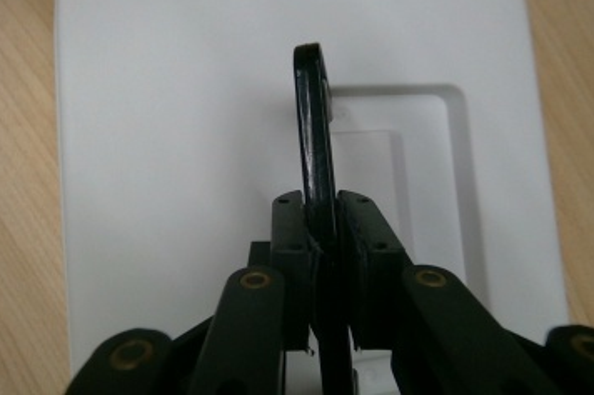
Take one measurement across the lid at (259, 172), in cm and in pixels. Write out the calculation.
True size: about 20.2 cm
Opposite edges: (62, 184), (546, 157)
Apparent size = sqrt((546 - 62)^2 + (184 - 157)^2) = 485 px
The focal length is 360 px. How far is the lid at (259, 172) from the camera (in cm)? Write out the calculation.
Depth = focal length * true size / apparent size = 360 * 20.2 / 485 = 15.0 cm
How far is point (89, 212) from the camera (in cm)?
13.4
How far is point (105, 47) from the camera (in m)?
0.139
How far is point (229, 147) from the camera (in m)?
0.144
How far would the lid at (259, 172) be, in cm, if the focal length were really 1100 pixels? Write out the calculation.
Depth = focal length * true size / apparent size = 1100 * 20.2 / 485 = 45.8 cm
